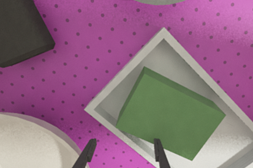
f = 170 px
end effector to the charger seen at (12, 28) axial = 1.5 cm.
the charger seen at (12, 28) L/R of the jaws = Left.
